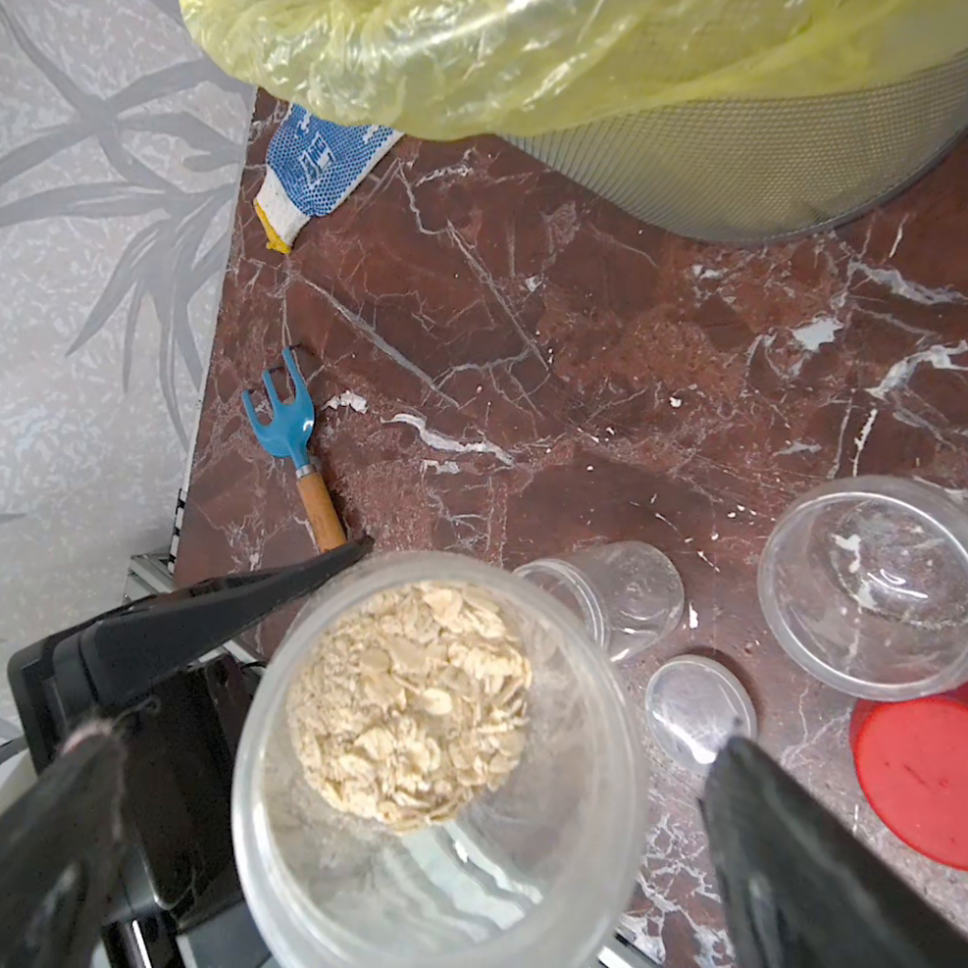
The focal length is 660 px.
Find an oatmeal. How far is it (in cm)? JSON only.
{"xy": [410, 702], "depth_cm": 15.5}
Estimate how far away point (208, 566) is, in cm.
67.5
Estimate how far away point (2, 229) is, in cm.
61.7
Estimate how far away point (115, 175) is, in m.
0.681
